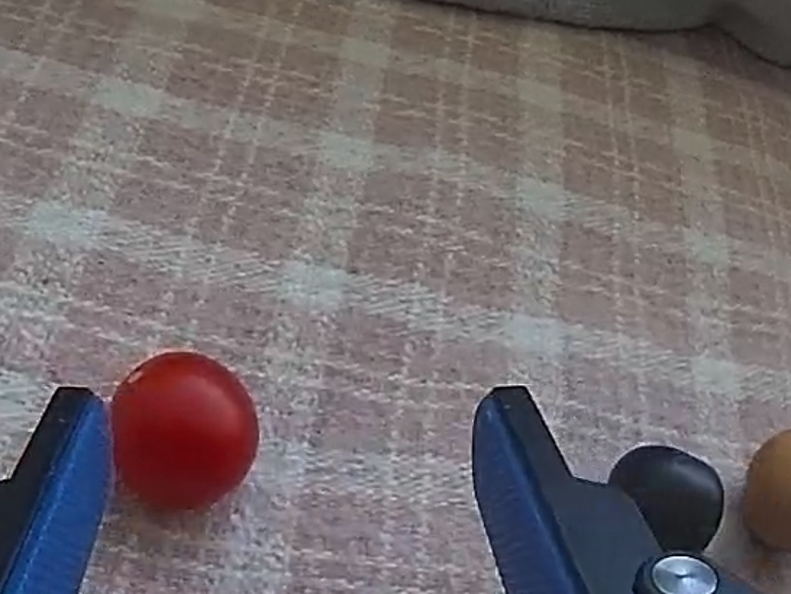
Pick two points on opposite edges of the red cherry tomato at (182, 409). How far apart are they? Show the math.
Actual size ~ 2.6 cm
Edges: (177, 350), (192, 507)
Size in the image = sqrt((192 - 177)**2 + (507 - 350)**2) = 158 px
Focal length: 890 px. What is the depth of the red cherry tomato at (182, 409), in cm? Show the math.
Distance from the camera = focal length * actual size / size in the image = 890 * 2.6 / 158 = 14.6 cm
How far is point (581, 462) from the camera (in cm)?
16.2
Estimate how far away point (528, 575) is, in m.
0.091
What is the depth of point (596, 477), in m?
0.161
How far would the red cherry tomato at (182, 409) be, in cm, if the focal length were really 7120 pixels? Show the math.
Distance from the camera = focal length * actual size / size in the image = 7120 * 2.6 / 158 = 117.2 cm
